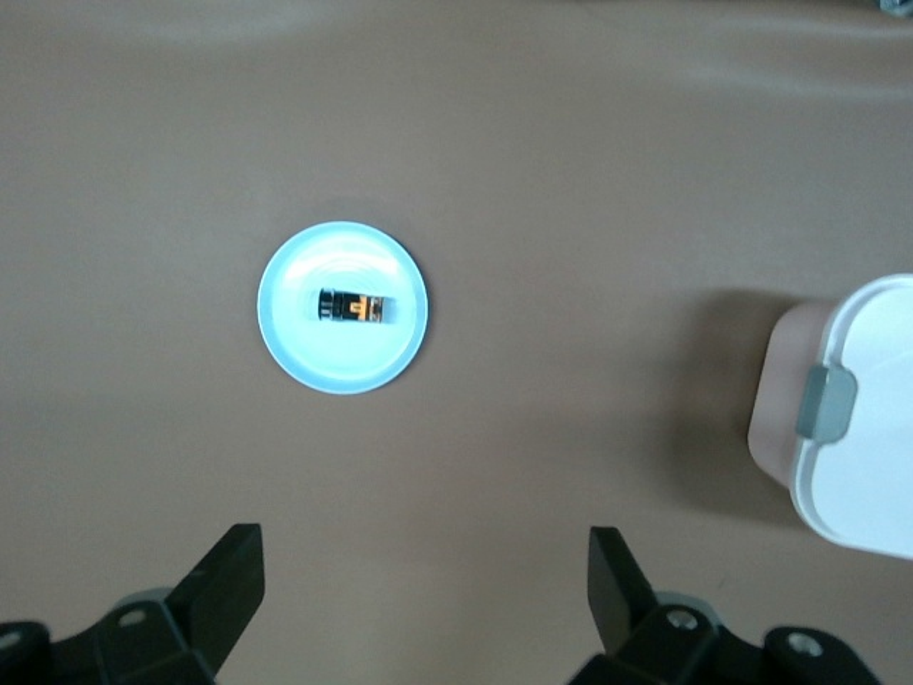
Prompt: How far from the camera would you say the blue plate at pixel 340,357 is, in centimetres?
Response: Looks like 60.8 centimetres.

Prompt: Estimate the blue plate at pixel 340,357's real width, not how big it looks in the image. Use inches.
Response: Around 7.2 inches across.

